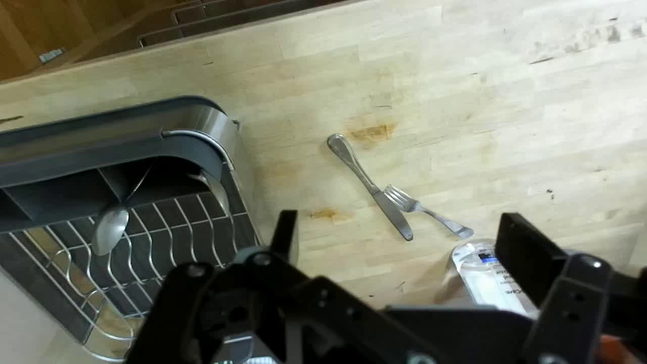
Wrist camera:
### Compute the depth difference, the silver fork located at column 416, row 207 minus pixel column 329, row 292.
0.51 meters

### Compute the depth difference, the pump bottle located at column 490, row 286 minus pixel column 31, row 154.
0.24 meters

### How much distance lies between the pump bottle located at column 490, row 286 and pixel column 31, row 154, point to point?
0.65 meters

